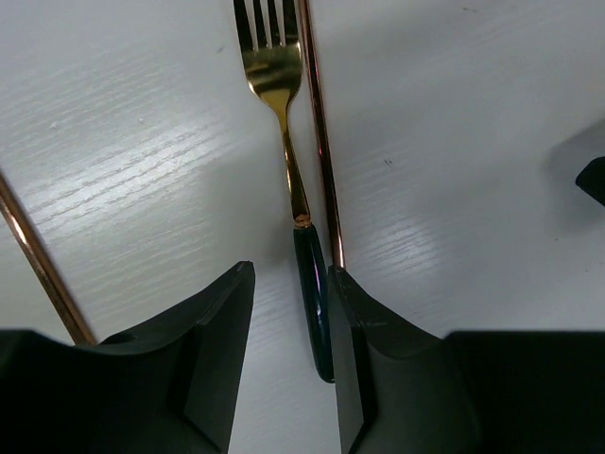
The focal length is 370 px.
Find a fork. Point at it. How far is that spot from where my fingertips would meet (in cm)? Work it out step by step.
Where the fingertips would meet: pixel (287, 272), depth ≈ 14.9 cm
Fork: pixel (271, 66), depth ≈ 15.2 cm
Ahead = object depth - fingertip depth = 15.2 - 14.9 = 0.3 cm
Right of the fingertips ≈ -0.7 cm
Down from the fingertips ≈ -8.4 cm
Straight-line distance = √(ahead² + right² + down²) = √(0.3² + (-0.7)² + (-8.4)²) = 8.4 cm
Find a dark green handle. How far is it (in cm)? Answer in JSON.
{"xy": [312, 267], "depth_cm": 17.1}
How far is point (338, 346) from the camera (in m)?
0.103
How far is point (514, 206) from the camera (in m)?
0.185
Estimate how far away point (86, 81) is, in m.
0.146
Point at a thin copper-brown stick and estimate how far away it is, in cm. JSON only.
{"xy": [28, 238], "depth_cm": 15.7}
